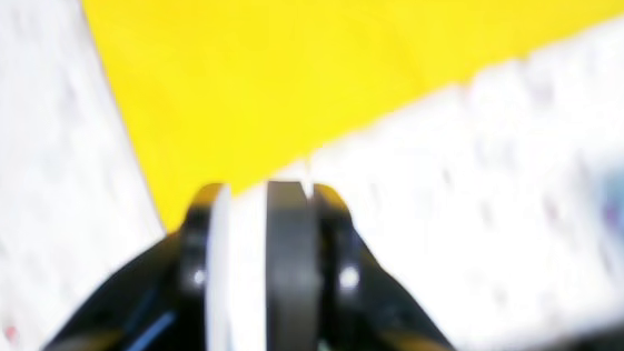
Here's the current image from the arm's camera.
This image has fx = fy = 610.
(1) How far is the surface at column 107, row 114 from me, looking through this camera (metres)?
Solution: around 0.297 metres
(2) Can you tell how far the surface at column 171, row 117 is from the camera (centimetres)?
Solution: around 29.6 centimetres
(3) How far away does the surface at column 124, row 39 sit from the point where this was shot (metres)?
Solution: around 0.312 metres
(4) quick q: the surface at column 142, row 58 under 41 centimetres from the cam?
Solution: yep
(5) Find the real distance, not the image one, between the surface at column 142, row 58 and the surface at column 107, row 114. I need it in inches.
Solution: around 1.3 inches
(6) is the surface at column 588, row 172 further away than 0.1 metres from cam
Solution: yep
